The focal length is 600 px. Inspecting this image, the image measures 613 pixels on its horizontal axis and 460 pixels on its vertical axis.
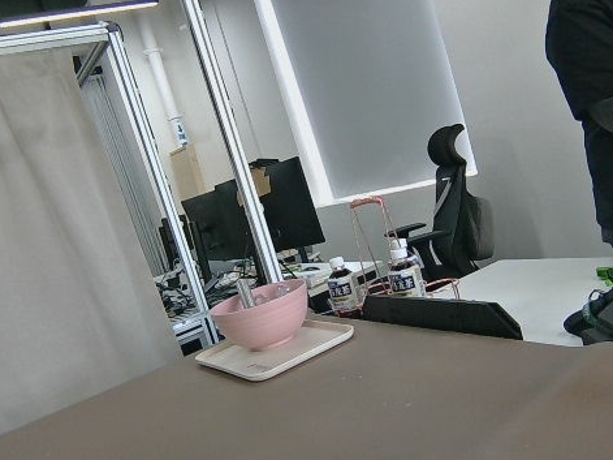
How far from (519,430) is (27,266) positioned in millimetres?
1495

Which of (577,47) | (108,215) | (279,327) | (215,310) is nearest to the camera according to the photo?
(279,327)

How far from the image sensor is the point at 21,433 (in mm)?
1104

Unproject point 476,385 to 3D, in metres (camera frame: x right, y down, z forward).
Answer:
(0.207, 0.188, 0.715)

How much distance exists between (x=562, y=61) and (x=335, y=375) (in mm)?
901

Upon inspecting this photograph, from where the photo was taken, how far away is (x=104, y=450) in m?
0.885

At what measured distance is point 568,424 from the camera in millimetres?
562

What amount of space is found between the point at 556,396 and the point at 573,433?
0.268ft

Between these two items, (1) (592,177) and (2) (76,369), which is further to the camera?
(2) (76,369)

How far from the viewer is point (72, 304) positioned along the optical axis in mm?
1747

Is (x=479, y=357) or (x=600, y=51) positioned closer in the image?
(x=479, y=357)

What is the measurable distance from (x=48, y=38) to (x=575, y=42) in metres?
1.414

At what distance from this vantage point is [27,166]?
1.733 meters

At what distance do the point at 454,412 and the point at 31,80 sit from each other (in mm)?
1577

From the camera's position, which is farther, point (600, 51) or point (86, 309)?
point (86, 309)

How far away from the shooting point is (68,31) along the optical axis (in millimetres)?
1819

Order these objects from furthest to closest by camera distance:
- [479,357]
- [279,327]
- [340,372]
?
[279,327], [340,372], [479,357]

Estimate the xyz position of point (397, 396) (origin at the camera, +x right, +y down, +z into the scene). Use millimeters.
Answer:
(116, 212, 752)

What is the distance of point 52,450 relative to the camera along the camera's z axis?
0.958m

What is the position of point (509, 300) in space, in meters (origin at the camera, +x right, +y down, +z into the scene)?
(0.458, 0.158, 1.334)

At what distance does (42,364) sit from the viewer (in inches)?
66.63

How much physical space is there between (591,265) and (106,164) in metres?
1.384

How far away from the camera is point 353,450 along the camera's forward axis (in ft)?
2.120
